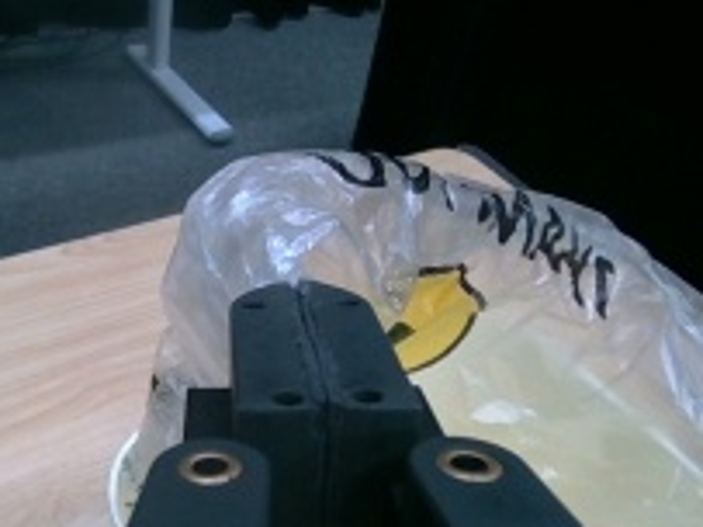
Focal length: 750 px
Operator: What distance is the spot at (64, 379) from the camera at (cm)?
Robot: about 37.4 cm
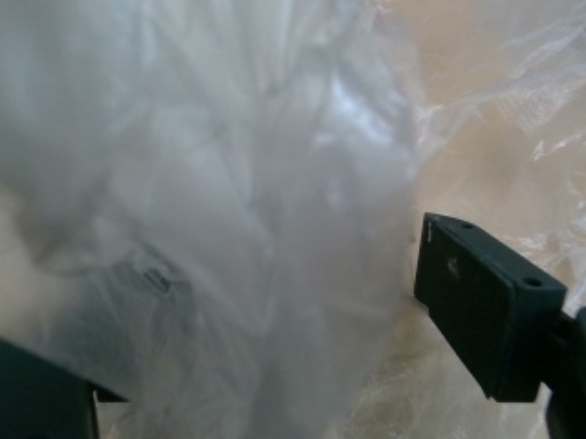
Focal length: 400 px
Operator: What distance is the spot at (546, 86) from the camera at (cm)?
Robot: about 16.7 cm
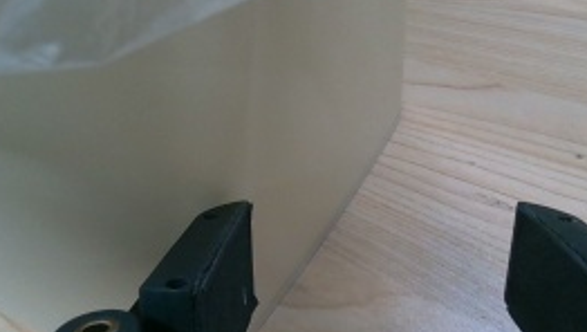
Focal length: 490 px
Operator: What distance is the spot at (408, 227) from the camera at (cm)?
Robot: about 14.9 cm
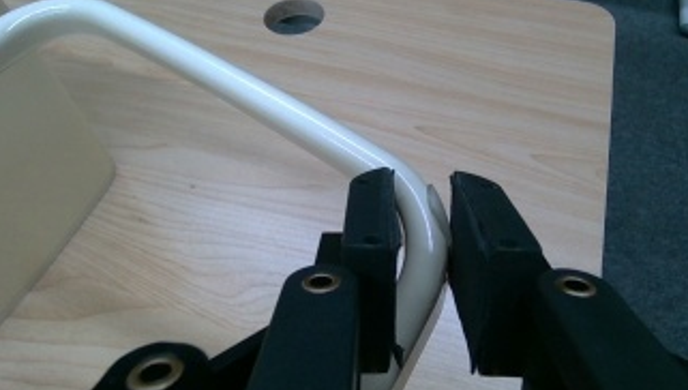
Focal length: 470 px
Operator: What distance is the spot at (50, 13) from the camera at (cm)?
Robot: about 14.1 cm
